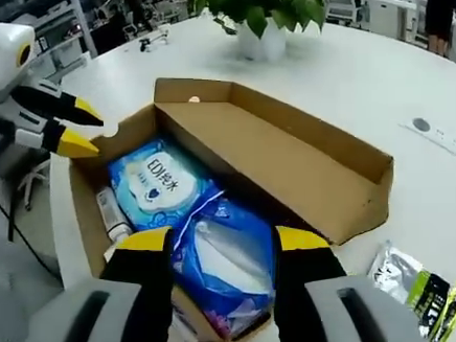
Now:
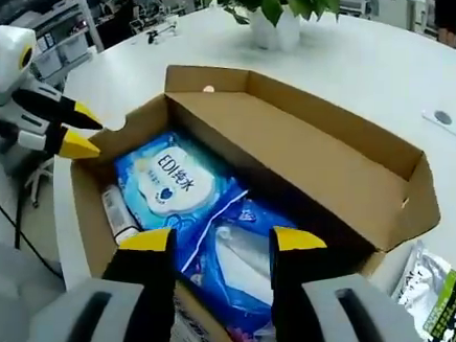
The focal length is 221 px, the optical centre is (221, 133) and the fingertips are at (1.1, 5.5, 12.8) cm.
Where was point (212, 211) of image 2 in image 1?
[192, 208]
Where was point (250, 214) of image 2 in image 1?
[225, 211]
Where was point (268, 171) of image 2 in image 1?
[241, 175]
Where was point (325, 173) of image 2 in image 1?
[293, 177]
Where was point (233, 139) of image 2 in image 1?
[213, 147]
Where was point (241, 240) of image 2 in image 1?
[217, 233]
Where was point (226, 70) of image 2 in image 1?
[210, 82]
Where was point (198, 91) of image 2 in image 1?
[184, 102]
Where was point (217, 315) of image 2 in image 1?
[194, 297]
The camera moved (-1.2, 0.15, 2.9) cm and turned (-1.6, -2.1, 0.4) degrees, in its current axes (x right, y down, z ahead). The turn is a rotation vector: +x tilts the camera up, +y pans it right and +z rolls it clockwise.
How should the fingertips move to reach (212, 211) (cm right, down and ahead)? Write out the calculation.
In image 1: (192, 208)
Lens distortion: small
Corrected for the turn = (192, 208) rotated by (1.6, 2.1, -0.4) degrees = (201, 201)
Parallax in x = 201 − 212 = -11 px
Pixels from centre = 201 − 221 = -20 px
Depth = (focal length × move right − pixels from centre × move ahead) / parallax = (221 × (-1.2) − (-20) × 2.9) / (-11) = (-265.2 − (-58)) / (-11) = -207.2 / (-11) = 18.8 cm
Right of the camera ≈ -0.8 cm
Down from the camera ≈ 7.0 cm
From the fingertips = (right, down, depth) − fingertips = (-0.8, 7.0, 18.8) − (1.1, 5.5, 12.8) = (-1.9, 1.5, 6.0) cm
Would closing now pinch that exact spot? no
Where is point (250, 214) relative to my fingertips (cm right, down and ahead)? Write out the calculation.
In image 1: (225, 211)
Lens distortion: too large to triangulate
Estimated depth ≈ 16.9 cm
Right of the camera ≈ 2.4 cm
Down from the camera ≈ 6.6 cm
From the fingertips = (right, down, depth) − fingertips = (2.4, 6.6, 16.9) − (1.1, 5.5, 12.8) = (1.3, 1.1, 4.1) cm
Would closing now pinch that exact spot? no
